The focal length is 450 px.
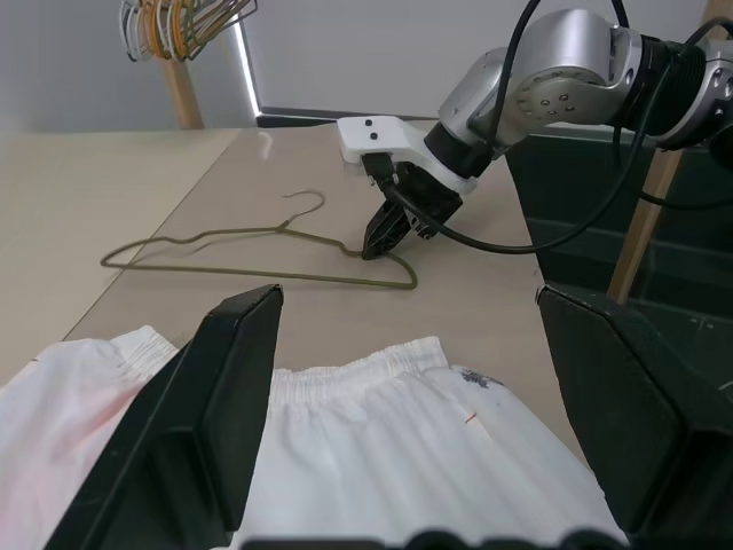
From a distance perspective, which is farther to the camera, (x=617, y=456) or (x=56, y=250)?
(x=56, y=250)

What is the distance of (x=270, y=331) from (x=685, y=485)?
7.5cm

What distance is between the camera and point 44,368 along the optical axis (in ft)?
0.971

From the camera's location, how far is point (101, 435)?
0.271 metres

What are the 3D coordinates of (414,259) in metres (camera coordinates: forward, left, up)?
(0.404, -0.048, 0.014)

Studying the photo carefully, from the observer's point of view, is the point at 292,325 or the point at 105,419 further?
the point at 292,325

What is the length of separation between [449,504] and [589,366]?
17.2 cm

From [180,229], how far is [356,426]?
316 mm

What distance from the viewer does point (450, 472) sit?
235mm

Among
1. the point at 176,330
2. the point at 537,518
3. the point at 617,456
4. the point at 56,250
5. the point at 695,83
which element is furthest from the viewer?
the point at 56,250

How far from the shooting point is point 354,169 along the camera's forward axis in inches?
13.35

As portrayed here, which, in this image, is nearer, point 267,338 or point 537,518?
point 267,338

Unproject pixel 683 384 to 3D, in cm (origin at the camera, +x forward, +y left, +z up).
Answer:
(6.4, -4.7, -1.6)

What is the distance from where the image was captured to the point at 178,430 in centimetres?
6.0

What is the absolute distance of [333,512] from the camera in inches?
8.96

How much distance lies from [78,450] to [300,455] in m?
0.136

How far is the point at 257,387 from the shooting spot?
84 millimetres

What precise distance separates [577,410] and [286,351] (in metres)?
0.261

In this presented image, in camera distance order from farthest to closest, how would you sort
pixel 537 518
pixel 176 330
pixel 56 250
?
pixel 56 250 → pixel 176 330 → pixel 537 518

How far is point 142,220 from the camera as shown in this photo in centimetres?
50.0

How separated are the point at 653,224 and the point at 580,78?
57.3cm

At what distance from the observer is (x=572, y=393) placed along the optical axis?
3.53 inches

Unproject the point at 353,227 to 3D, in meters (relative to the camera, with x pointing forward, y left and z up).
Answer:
(0.453, 0.007, 0.048)
